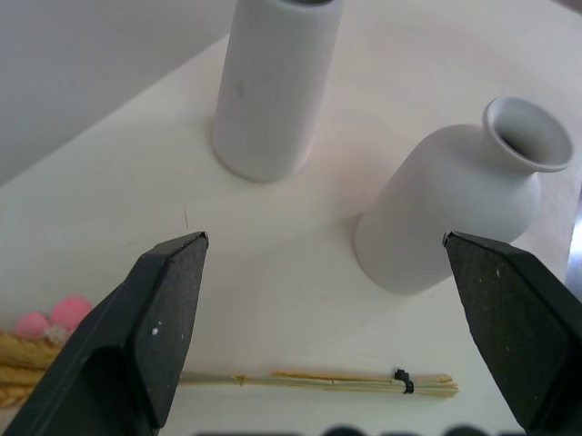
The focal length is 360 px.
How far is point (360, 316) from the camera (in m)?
0.246
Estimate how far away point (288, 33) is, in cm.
19.0
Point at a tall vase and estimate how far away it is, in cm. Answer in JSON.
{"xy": [469, 179], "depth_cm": 17.8}
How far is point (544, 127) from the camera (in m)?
0.178
